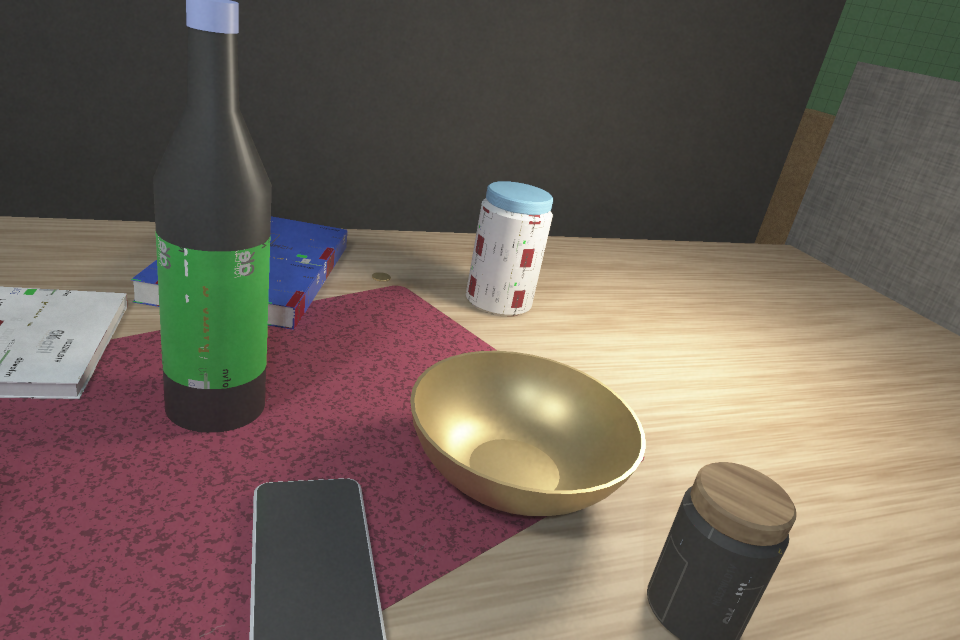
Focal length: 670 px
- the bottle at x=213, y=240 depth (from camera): 0.441m
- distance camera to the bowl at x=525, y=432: 0.570m
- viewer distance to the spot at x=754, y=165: 1.271m
